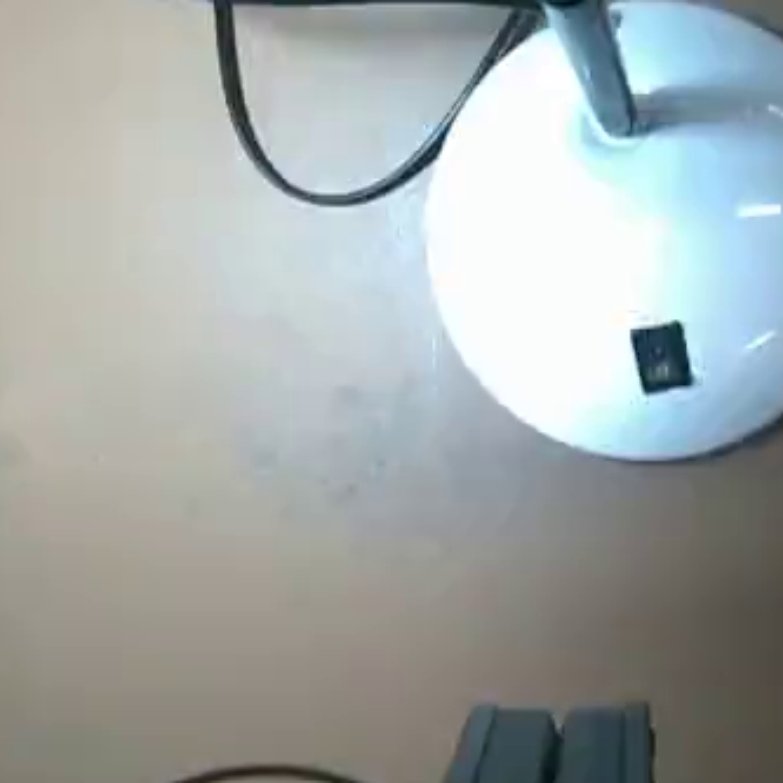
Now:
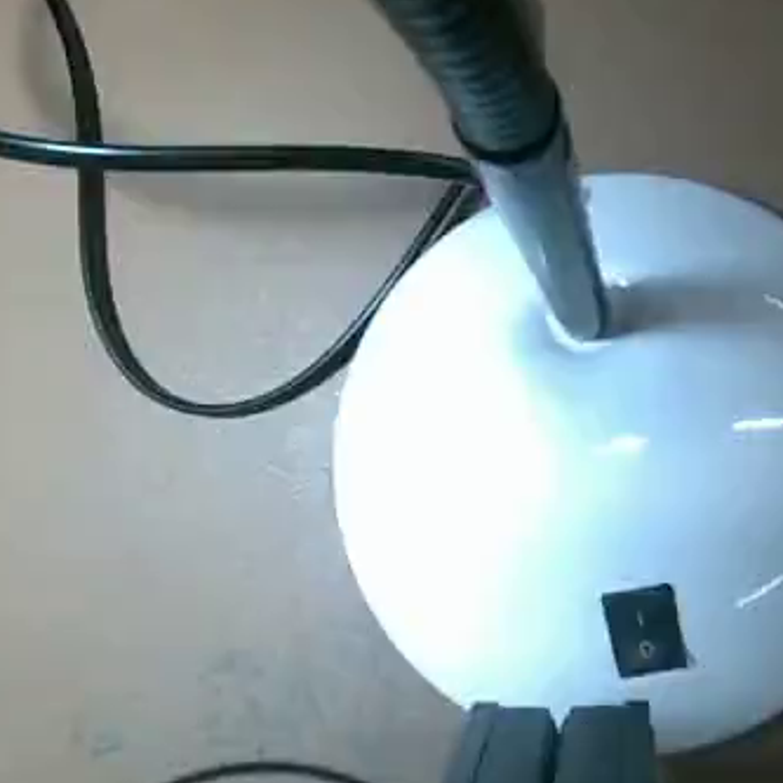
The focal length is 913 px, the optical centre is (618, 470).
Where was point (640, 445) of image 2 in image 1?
[663, 225]
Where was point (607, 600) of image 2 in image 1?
[634, 334]
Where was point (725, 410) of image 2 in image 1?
[730, 198]
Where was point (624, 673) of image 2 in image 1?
[646, 389]
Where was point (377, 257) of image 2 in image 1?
[455, 70]
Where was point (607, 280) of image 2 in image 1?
[635, 93]
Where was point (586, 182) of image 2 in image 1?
[620, 7]
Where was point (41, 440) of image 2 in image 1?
[199, 224]
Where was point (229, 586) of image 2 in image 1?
[348, 338]
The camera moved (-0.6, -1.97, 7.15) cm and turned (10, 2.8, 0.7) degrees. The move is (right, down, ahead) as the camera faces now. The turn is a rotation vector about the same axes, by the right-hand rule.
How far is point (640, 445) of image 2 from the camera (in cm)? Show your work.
Match in image 1: (663, 225)
Lens distortion: small
Without the rotation = (663, 225) rotated by (-10, -2.8, -0.7) degrees = (616, 390)
Disparity in y = 390 - 445 = -55 px
Pixels from centre = 390 - 470 = -80 px
Depth = (focal length · move down - pixels from centre · move ahead) / disparity = (913 · (-1.97) - (-80) · 7.15) / (-55) = (-1798.61 - (-572)) / (-55) = -1226.61 / (-55) = 22.3 cm
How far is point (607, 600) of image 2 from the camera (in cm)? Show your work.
Match in image 1: (634, 334)
Lens distortion: small
Without the rotation = (634, 334) rotated by (-10, -2.8, -0.7) degrees = (589, 494)
Disparity in y = 494 - 600 = -106 px
Pixels from centre = 494 - 470 = 24 px
Depth = (focal length · move down - pixels from centre · move ahead) / disparity = (913 · (-1.97) - 24 · 7.15) / (-106) = (-1798.61 - 171.6) / (-106) = -1970.21 / (-106) = 18.6 cm
